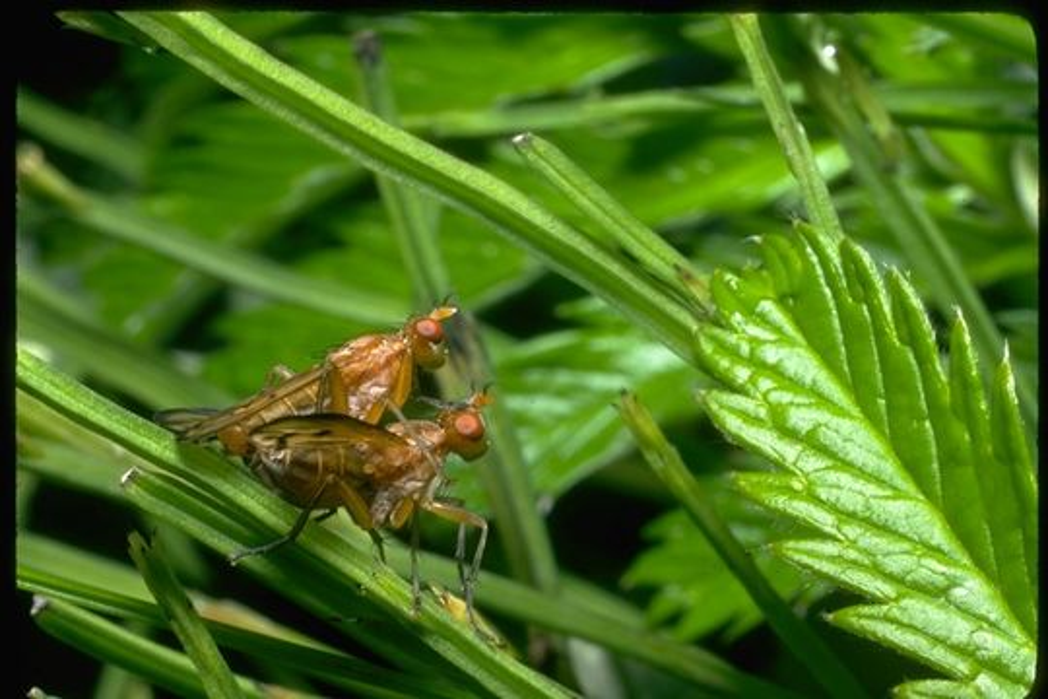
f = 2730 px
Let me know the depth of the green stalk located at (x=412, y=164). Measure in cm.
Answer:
Somewhere near 8.0 centimeters.
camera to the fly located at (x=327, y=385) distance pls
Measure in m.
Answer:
I'd say 0.082 meters.
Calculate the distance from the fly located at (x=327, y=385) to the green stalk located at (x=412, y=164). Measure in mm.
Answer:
Looks like 7 millimeters.
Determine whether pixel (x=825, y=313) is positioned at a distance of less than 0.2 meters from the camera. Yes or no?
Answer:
Yes
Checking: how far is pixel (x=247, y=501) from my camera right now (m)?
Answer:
Somewhere near 0.075 meters.
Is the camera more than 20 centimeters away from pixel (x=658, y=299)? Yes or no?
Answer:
No
